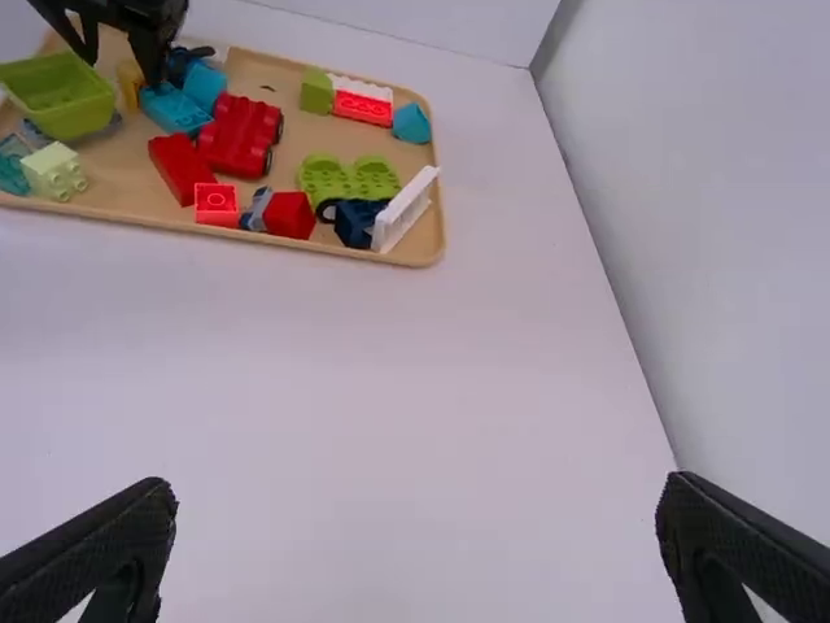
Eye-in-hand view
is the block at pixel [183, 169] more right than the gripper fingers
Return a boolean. False
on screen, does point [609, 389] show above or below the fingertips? Above
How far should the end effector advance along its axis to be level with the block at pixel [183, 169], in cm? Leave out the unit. 35.4
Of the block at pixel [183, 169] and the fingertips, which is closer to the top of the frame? The block at pixel [183, 169]
